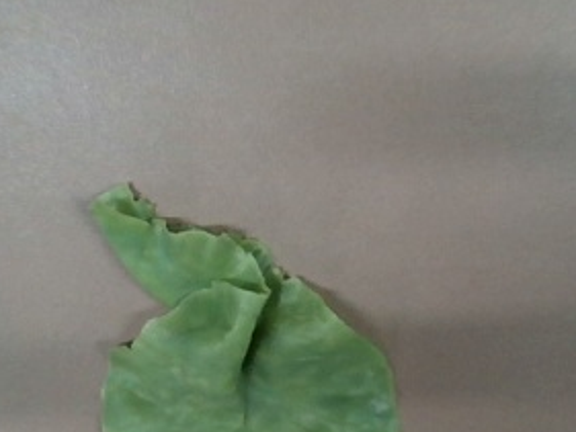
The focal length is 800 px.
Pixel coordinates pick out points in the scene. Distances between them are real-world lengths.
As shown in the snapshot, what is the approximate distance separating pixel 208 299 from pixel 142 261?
28 millimetres

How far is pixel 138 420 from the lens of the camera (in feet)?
0.987

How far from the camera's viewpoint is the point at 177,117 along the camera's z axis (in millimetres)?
290

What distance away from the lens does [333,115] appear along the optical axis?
289 millimetres

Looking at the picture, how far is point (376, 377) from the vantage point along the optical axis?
0.298 m

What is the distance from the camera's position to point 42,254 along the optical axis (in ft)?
0.975

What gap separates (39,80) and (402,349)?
16.4 cm

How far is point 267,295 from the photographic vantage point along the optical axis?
0.931ft

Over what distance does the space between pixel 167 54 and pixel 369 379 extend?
0.459 ft

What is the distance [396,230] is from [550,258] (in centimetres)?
5.9

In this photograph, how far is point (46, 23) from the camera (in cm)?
28.5

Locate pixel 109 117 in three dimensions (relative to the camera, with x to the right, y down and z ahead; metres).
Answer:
(-0.063, -0.034, 0.290)

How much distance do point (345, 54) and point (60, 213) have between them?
0.387ft

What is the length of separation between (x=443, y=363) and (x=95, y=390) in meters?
0.135

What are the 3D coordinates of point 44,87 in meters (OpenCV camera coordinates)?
(-0.086, -0.045, 0.289)

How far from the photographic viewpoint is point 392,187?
11.50 inches

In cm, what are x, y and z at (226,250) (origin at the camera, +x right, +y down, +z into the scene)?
(-2.2, 1.3, 28.7)

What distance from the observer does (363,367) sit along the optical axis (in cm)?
29.6
